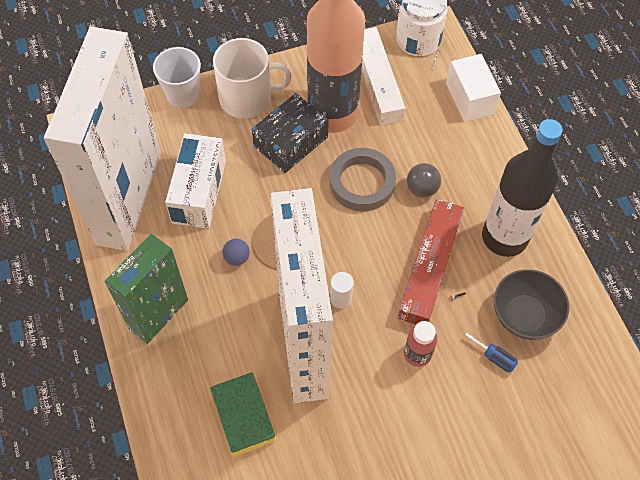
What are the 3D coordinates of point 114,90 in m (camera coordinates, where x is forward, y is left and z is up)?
(1.192, 0.281, 0.205)

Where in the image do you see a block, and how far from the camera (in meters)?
[473,87], 1.461 meters

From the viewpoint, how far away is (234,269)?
1.37 m

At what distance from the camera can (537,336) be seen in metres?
1.28

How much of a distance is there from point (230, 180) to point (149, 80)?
1.36 metres

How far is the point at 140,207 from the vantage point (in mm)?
1408

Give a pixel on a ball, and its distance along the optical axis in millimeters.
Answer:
(236, 252), 1341 millimeters

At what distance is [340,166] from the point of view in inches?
56.43

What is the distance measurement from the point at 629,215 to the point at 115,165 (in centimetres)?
170.7

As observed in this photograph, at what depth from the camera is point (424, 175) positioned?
4.558 feet

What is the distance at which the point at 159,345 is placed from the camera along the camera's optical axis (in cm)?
131.3

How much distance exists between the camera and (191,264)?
137.6 centimetres

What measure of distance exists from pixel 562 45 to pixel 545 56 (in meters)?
0.07

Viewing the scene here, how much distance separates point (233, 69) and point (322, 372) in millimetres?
610

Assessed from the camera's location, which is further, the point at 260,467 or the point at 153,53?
the point at 153,53

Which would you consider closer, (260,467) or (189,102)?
(260,467)

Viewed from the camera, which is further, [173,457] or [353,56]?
[353,56]

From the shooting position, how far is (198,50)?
2749mm

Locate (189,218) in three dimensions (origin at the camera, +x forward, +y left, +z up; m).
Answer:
(1.383, 0.207, 0.034)
